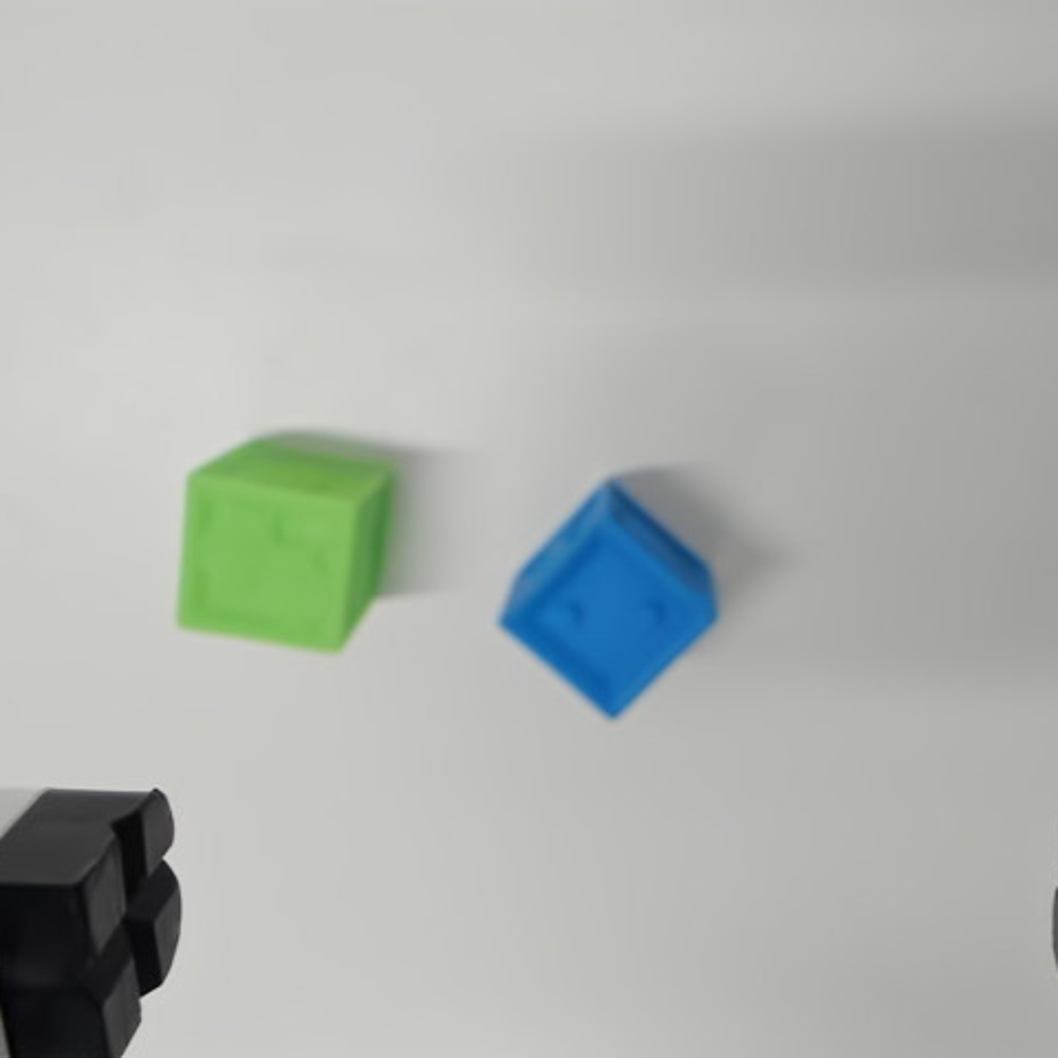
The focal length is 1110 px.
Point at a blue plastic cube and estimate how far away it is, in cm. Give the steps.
Location: (609, 598)
Endpoints: (549, 665), (673, 537)
Span in pixels = √((673 − 549)² + (665 − 537)²) = 178 px
Actual span ≈ 6.4 cm
Distance = focal length × actual span / span in pixels = 1110 × 6.4 / 178 = 39.9 cm
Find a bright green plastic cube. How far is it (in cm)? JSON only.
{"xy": [281, 547], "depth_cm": 36.7}
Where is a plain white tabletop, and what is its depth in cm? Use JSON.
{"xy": [909, 287], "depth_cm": 39.4}
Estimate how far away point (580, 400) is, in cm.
40.6
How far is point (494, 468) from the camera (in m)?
0.41
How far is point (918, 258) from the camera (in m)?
0.39
